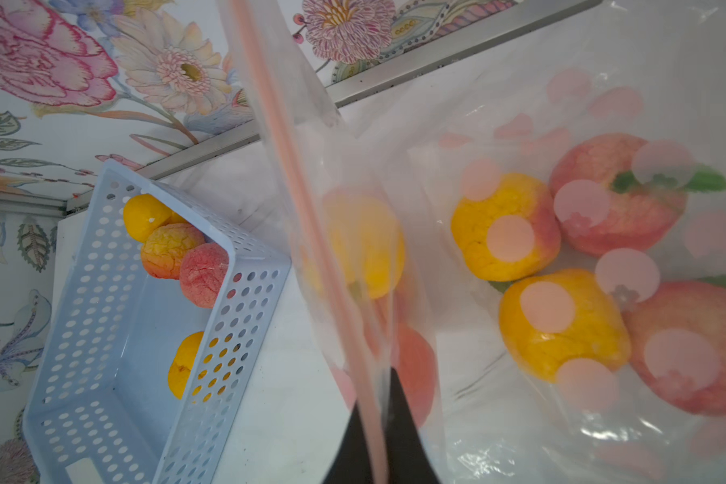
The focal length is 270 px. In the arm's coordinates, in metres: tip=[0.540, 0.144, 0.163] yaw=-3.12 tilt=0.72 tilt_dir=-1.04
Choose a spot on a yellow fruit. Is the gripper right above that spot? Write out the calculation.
Yellow fruit: pixel (595, 337)
Spot straight below the gripper: (447, 324)
Gap right in the picture ≈ 0.083 m
Gap up in the picture ≈ 0.009 m (as if seen from straight overhead; perspective puts the point's pixel below the landing spot)
Picture right, in the arm's axes = (cos(yaw), sin(yaw)) = (cos(-3.12), sin(-3.12)) = (-1.000, -0.022)
Picture up, in the arm's axes = (-sin(yaw), cos(yaw)) = (0.022, -1.000)
Move = gap right × picture right + gap up × picture up = 0.083 × (-1.000, -0.022) + 0.009 × (0.022, -1.000) = (-0.083, -0.011) m
New position = tip + move = (0.540, 0.144) + (-0.083, -0.011) = (0.457, 0.133) m
Length of the move = √((-0.083)² + (-0.011)²) = 0.084 m
Lined up (within 0.02 m)? 0.084 ≥ 0.02, so no
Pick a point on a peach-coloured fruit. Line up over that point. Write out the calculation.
Peach-coloured fruit: pixel (647, 210)
Spot straight below the gripper: (447, 324)
Gap right in the picture ≈ 0.110 m
Gap up in the picture ≈ 0.067 m
Picture right, in the arm's axes = (cos(yaw), sin(yaw)) = (cos(-3.12), sin(-3.12)) = (-1.000, -0.022)
Picture up, in the arm's axes = (-sin(yaw), cos(yaw)) = (0.022, -1.000)
Move = gap right × picture right + gap up × picture up = 0.110 × (-1.000, -0.022) + 0.067 × (0.022, -1.000) = (-0.109, -0.069) m
New position = tip + move = (0.540, 0.144) + (-0.109, -0.069) = (0.431, 0.075) m
Length of the move = √((-0.109)² + (-0.069)²) = 0.129 m
Already lined up (within 0.02 m)? 0.129 ≥ 0.02, so no
